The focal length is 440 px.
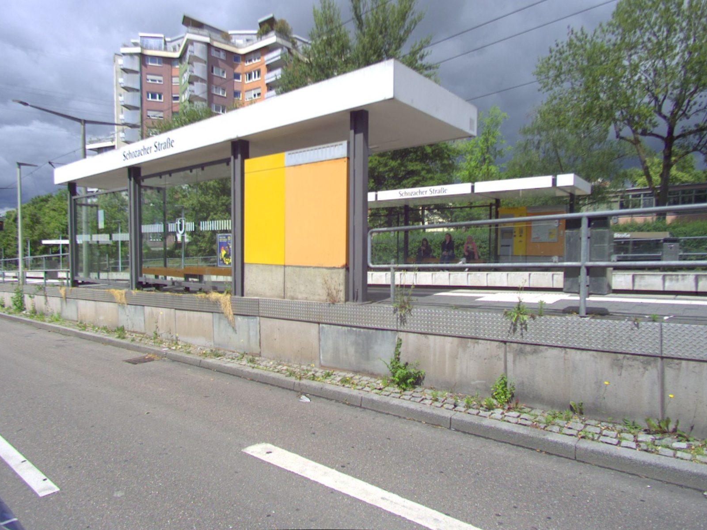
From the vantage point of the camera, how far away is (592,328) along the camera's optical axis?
385 centimetres

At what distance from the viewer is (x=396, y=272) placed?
5.14 meters

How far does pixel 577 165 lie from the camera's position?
33.7 metres

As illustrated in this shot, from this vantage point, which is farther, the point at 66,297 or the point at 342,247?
the point at 66,297

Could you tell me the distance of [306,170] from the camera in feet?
19.2

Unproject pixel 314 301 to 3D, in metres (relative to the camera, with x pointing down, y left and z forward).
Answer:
(0.46, 0.52, 5.73)

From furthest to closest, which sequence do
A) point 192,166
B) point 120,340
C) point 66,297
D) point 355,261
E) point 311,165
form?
point 66,297 > point 192,166 > point 120,340 > point 311,165 > point 355,261

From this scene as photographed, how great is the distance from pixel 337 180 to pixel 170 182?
725cm

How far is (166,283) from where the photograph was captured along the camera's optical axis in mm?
8391

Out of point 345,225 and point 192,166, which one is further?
point 192,166

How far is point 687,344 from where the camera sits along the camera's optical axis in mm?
3484

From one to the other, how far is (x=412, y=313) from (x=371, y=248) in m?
0.93

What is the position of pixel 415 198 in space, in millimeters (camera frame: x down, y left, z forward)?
(-2236, -2117, 15389)

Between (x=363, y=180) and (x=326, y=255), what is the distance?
1.06 meters

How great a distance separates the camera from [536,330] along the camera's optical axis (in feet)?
13.5

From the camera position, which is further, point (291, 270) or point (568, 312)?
point (291, 270)

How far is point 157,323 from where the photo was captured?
325 inches

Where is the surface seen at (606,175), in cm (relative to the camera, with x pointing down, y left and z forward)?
(-586, -1688, 3080)

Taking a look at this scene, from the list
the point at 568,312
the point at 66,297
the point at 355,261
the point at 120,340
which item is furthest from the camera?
the point at 66,297

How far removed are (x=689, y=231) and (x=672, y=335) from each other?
68.8 ft

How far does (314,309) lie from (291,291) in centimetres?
53

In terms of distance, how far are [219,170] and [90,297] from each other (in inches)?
173

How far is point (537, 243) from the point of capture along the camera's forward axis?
14.6m
